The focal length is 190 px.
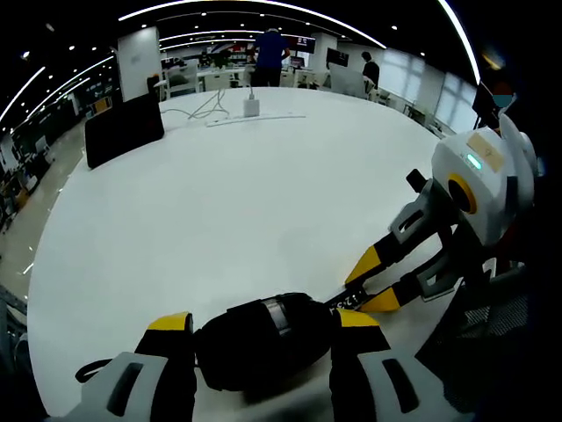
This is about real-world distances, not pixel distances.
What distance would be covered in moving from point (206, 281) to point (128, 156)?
1.251ft

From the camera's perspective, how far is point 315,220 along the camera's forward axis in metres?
0.233

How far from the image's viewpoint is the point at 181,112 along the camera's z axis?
1.736ft

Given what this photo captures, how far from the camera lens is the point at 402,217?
14.3 cm

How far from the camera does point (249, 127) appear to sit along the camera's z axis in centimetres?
41.9

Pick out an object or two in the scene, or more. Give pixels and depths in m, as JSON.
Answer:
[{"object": "black tape measure case", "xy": [264, 338], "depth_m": 0.072}]

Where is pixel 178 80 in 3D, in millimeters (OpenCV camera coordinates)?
(-1366, -2060, 1885)

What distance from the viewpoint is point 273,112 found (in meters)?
0.518

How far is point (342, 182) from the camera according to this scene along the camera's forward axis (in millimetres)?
294

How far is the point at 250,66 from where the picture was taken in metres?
2.288

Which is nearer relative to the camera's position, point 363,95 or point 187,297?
point 187,297

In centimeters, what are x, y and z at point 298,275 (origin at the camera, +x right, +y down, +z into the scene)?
(2.6, 5.4, 18.2)

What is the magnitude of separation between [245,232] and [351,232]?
132mm

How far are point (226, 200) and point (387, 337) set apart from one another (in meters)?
0.254

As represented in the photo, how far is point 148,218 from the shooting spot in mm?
213

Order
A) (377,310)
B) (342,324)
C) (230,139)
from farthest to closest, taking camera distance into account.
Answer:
(230,139) → (377,310) → (342,324)

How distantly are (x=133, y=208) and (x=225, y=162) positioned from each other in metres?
0.171

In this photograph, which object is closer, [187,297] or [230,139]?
[187,297]
